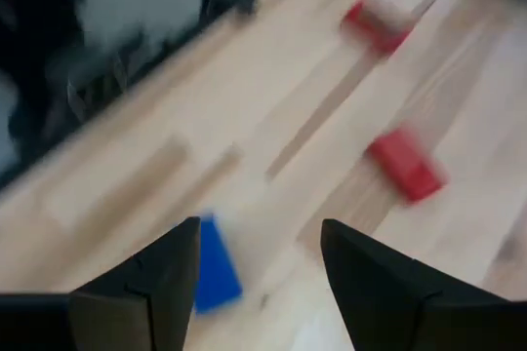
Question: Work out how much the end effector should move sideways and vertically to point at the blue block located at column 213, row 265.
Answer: 2.5 centimetres left and 8.4 centimetres down

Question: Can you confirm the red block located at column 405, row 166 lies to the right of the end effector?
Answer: yes

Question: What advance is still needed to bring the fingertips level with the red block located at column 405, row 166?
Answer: 16.1 centimetres

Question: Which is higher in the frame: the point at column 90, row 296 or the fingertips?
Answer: the fingertips

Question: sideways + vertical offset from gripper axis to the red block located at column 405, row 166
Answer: 13.8 centimetres right and 3.1 centimetres down

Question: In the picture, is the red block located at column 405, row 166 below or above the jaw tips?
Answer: above

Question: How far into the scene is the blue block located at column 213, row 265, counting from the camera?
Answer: 22.7 centimetres

